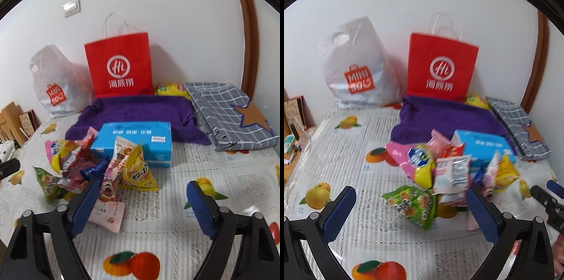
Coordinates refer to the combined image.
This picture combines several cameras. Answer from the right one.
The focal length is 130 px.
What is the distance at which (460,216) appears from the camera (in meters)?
0.20

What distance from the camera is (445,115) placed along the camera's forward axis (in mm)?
458

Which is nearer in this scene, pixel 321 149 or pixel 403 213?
pixel 403 213

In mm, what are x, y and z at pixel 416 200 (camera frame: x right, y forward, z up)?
(-9, 173, -86)

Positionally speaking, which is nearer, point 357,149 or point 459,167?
point 459,167

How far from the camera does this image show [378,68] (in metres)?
0.34

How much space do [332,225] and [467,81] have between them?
0.52m

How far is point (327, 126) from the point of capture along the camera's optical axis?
326mm

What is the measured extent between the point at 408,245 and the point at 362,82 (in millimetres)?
438

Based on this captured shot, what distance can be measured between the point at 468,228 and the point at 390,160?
20.9 centimetres

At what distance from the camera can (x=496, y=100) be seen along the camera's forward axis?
1.805ft

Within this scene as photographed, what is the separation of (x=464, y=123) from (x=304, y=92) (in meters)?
0.79

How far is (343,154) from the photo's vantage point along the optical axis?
0.868 feet

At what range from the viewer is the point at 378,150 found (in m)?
0.29

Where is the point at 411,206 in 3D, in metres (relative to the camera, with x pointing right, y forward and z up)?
(-0.017, 0.174, -0.097)

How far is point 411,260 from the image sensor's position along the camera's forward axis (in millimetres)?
135

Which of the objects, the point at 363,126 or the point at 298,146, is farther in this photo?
the point at 298,146
